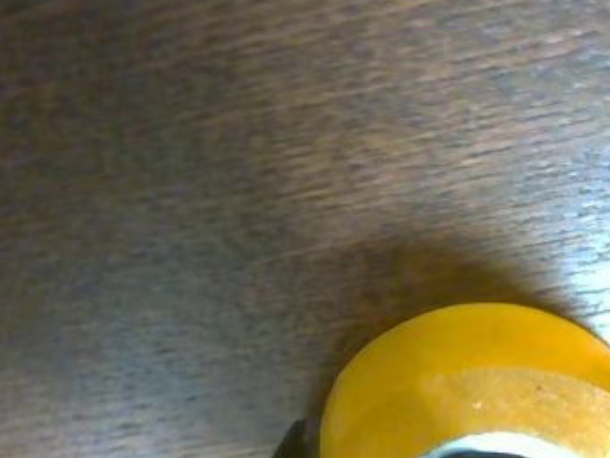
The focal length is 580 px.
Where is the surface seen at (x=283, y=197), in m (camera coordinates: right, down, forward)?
(-0.003, -0.004, 0.083)

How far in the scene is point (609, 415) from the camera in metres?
0.07

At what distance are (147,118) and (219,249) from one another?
0.02 metres

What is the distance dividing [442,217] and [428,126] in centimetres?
1.3

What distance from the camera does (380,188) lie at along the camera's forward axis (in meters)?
0.08

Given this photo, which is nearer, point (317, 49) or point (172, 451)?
point (317, 49)

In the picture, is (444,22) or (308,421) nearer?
(444,22)

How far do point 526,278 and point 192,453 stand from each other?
6.4 centimetres

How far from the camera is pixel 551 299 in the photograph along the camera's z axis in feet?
0.27

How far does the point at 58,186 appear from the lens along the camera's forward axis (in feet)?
0.29

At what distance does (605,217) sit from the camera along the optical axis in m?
0.08

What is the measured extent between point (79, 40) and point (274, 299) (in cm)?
4.4

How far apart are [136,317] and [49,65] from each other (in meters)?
0.04

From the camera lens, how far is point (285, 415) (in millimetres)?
98

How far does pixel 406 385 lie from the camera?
76 millimetres

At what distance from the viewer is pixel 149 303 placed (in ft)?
0.30

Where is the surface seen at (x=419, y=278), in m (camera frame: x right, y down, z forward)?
(0.017, 0.007, 0.085)

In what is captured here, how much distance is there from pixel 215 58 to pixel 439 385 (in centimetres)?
5.2

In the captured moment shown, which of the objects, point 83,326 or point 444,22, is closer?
point 444,22

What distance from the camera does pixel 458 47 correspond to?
0.07 m

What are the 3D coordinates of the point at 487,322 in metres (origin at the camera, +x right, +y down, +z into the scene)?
(0.026, 0.014, 0.081)
